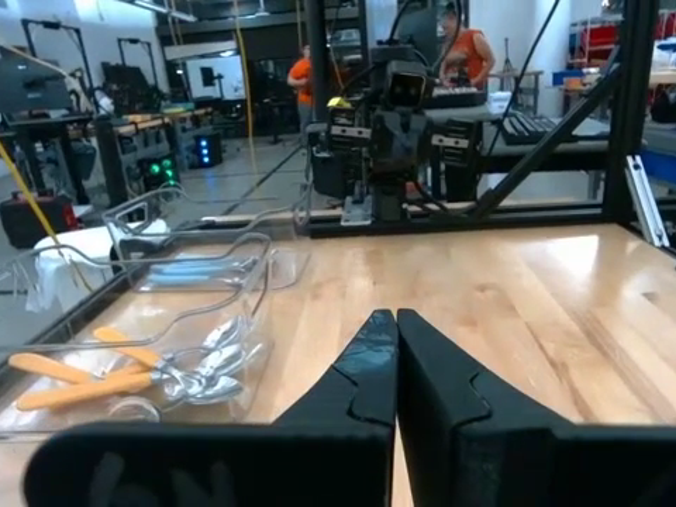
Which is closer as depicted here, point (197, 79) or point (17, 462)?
point (17, 462)

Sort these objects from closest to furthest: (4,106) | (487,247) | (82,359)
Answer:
(82,359), (487,247), (4,106)

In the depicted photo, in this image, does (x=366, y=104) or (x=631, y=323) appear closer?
(x=631, y=323)

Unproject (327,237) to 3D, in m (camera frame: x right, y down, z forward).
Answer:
(-0.016, -0.025, 0.716)

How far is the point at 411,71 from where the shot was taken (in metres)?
0.548

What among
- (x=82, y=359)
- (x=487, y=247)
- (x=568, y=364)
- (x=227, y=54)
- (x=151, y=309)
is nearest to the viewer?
(x=568, y=364)

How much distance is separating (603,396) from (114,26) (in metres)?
4.823

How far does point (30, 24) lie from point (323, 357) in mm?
4742

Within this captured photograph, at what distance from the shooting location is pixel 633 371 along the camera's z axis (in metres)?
0.356

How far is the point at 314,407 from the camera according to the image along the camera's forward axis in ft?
0.203

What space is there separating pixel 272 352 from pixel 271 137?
13.440 ft

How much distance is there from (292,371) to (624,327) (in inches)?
12.14

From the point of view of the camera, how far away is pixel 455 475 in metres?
0.062

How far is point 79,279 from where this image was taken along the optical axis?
608 millimetres

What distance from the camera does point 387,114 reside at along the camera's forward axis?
543 mm

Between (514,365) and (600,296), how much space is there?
0.555ft

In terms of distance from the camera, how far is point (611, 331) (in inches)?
16.21

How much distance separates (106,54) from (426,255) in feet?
14.669

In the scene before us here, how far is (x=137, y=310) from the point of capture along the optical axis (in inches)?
20.62

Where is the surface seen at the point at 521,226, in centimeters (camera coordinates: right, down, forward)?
(28.2, -4.2, 69.3)

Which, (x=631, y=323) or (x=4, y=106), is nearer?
(x=631, y=323)

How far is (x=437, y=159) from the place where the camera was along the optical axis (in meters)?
0.588

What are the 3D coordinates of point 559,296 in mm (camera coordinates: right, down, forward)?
(238, 46, 483)
